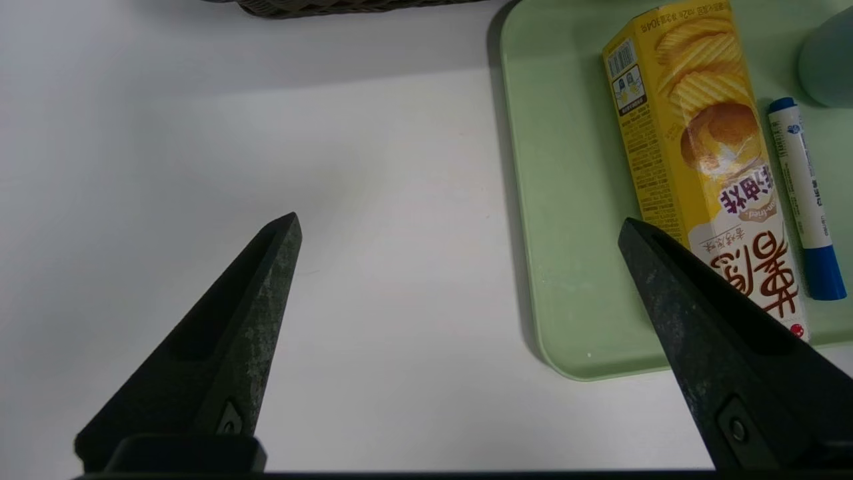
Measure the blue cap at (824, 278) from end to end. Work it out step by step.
Real size ≈ 3.7 cm
Endpoints: (816, 249), (830, 300)
Apparent size = √((830 - 816)² + (300 - 249)²) = 53 px
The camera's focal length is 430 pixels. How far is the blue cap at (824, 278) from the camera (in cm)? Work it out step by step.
Depth = focal length × real size / apparent size = 430 × 3.7 / 53 = 30.0 cm
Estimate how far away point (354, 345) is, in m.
0.30
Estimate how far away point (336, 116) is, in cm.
30.1
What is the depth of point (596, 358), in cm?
30.2
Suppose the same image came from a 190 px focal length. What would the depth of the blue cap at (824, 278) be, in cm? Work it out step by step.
Depth = focal length × real size / apparent size = 190 × 3.7 / 53 = 13.3 cm
